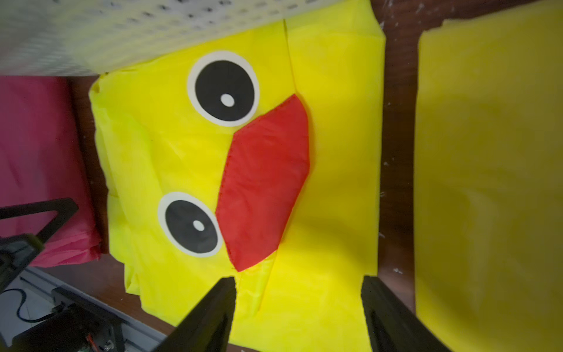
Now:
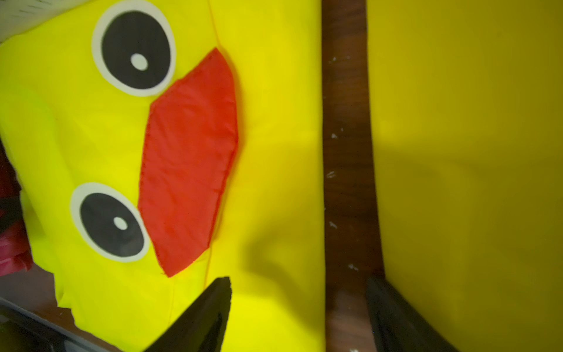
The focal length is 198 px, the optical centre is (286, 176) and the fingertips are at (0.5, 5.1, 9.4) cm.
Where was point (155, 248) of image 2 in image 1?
[227, 246]
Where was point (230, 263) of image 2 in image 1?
[292, 263]
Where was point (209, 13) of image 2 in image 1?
[291, 67]
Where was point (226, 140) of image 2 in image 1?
[300, 165]
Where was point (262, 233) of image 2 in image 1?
[323, 239]
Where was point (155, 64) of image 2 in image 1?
[241, 102]
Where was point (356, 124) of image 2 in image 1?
[406, 156]
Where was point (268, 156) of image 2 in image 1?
[331, 177]
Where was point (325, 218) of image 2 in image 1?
[379, 230]
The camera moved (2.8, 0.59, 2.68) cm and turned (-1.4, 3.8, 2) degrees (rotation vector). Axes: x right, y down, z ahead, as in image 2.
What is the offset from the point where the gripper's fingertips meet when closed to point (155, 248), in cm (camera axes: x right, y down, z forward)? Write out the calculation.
Match in image 1: (227, 246)
Lens distortion: small
Without the rotation = (227, 246) rotated by (1.4, -3.8, -2) degrees = (215, 244)
Shift in x = 215 - 155 = 60 px
Pixels from centre = 215 - 286 = -71 px
Depth = (focal length * move right - pixels from centre * move ahead) / shift = (198 * 2.8 - (-71) * 2.68) / 60 = (554.4 - (-190.28)) / 60 = 744.68 / 60 = 12.4 cm
Right of the camera ~ -8.3 cm
Down from the camera ~ 4.2 cm
From the fingertips = (right, down, depth) - fingertips = (-8.3, 4.2, 12.4) - (0.5, 5.1, 9.4) = (-8.8, -0.9, 3.0) cm
Would the fingertips close on that exact spot? no
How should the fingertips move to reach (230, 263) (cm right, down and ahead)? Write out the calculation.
Match in image 1: (292, 263)
Lens distortion: small
Without the rotation = (292, 263) rotated by (1.4, -3.8, -2) degrees = (282, 257)
Shift in x = 282 - 230 = 52 px
Pixels from centre = 282 - 286 = -4 px
Depth = (focal length * move right - pixels from centre * move ahead) / shift = (198 * 2.8 - (-4) * 2.68) / 52 = (554.4 - (-10.72)) / 52 = 565.12 / 52 = 10.9 cm
Right of the camera ~ -3.1 cm
Down from the camera ~ 4.5 cm
From the fingertips = (right, down, depth) - fingertips = (-3.1, 4.5, 10.9) - (0.5, 5.1, 9.4) = (-3.6, -0.6, 1.5) cm
Would the fingertips close on that exact spot? no
